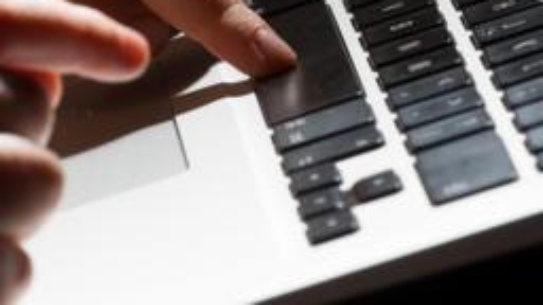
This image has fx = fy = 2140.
(1) Depth check: which is nearer the camera, the surface at (529, 24) or the surface at (22, 51)?
Solution: The surface at (22, 51), by the look of it.
(2) How far away from the viewer does the black key at pixel (310, 68) sit?
Solution: Estimated at 44.9 cm.
(3) How far from the camera would you say the surface at (514, 43) is?
Solution: It's 43.3 cm away.
(4) What's the depth of the surface at (272, 200) in this frame?
Solution: Roughly 41.6 cm.
